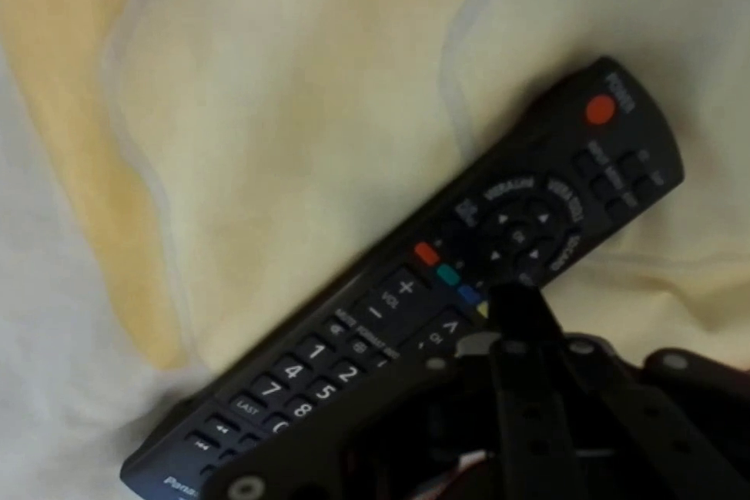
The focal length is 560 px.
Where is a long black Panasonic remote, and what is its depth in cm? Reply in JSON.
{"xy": [579, 169], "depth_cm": 16.0}
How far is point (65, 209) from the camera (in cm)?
15.9
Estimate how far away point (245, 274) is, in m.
0.168
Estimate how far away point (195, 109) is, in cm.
14.7
